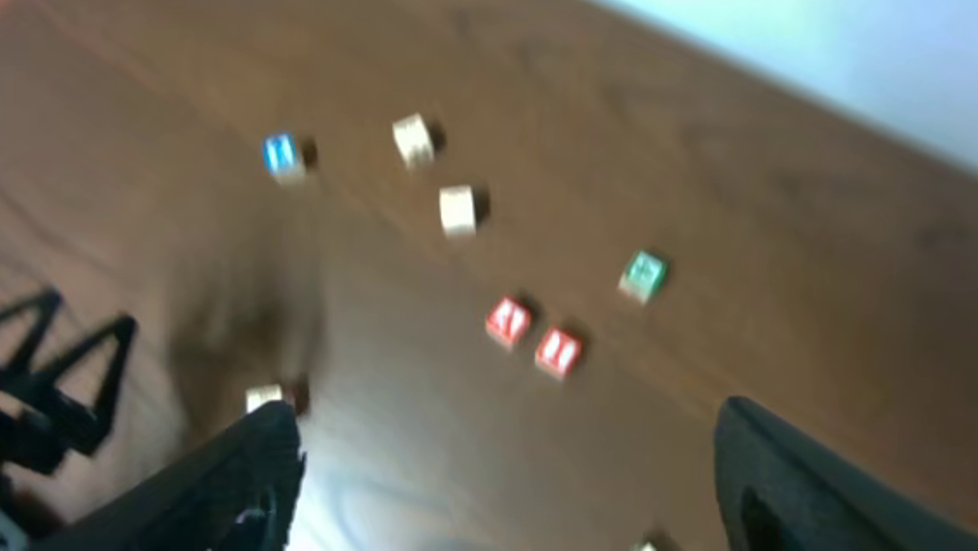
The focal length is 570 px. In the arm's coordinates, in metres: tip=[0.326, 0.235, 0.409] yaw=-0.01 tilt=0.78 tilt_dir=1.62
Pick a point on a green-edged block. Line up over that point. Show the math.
Green-edged block: pixel (645, 273)
Where the gripper would land: (530, 439)
Offset right in the image ≈ 0.105 m
Offset up in the image ≈ 0.140 m
Image right, in the arm's axes = (cos(yaw), sin(yaw)) = (cos(-0.01), sin(-0.01)) = (1.000, -0.010)
Image up, in the arm's axes = (-sin(yaw), cos(yaw)) = (0.010, 1.000)
Move = offset right * image right + offset up * image up = 0.105 * (1.000, -0.010) + 0.140 * (0.010, 1.000) = (0.106, 0.139) m
New position = tip + move = (0.326, 0.235) + (0.106, 0.139) = (0.432, 0.374) m
Length of the move = sqrt(0.106^2 + 0.139^2) = 0.175 m
Already lined up (within 0.02 m)? 0.175 >= 0.02, so no
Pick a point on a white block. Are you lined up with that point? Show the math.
White block: pixel (455, 197)
Where the gripper would land: (530, 439)
Offset right in the image ≈ -0.068 m
Offset up in the image ≈ 0.216 m
Image right, in the arm's axes = (cos(yaw), sin(yaw)) = (cos(-0.01), sin(-0.01)) = (1.000, -0.010)
Image up, in the arm's axes = (-sin(yaw), cos(yaw)) = (0.010, 1.000)
Move = offset right * image right + offset up * image up = -0.068 * (1.000, -0.010) + 0.216 * (0.010, 1.000) = (-0.066, 0.217) m
New position = tip + move = (0.326, 0.235) + (-0.066, 0.217) = (0.260, 0.452) m
Length of the move = sqrt((-0.066)^2 + 0.217^2) = 0.227 m
Lined up (within 0.02 m)? 0.227 >= 0.02, so no
